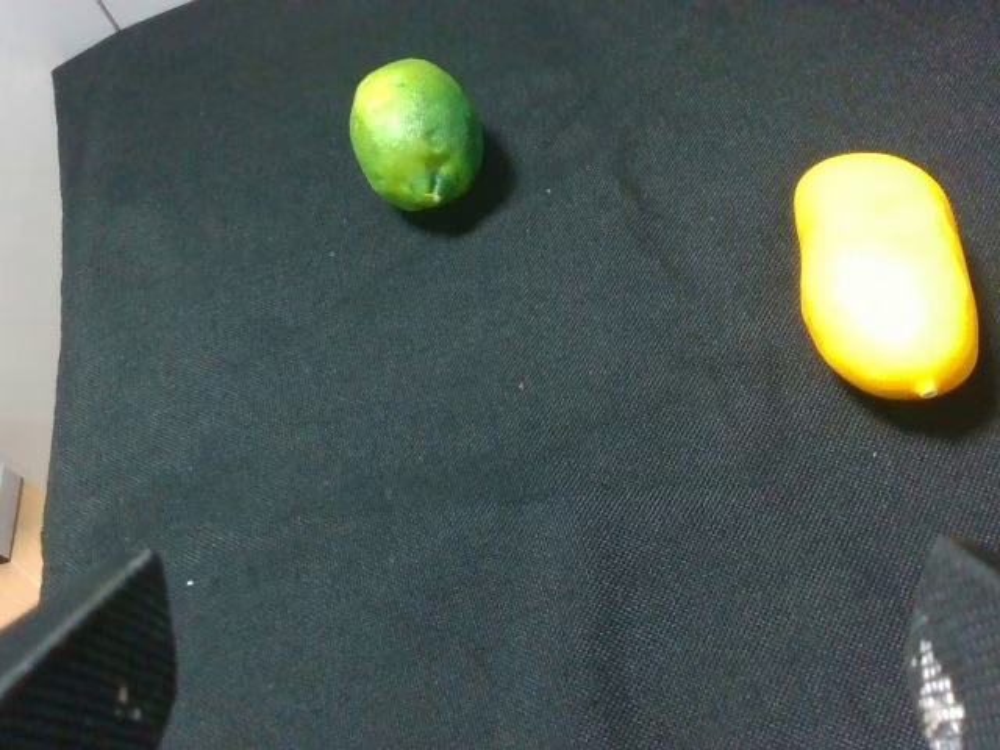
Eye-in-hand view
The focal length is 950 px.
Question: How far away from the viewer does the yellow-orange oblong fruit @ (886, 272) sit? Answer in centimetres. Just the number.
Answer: 28.0

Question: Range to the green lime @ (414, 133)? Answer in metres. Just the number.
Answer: 0.349

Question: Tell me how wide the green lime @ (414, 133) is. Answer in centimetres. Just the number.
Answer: 4.9

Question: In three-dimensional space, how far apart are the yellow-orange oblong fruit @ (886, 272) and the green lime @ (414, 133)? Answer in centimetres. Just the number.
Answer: 17.0

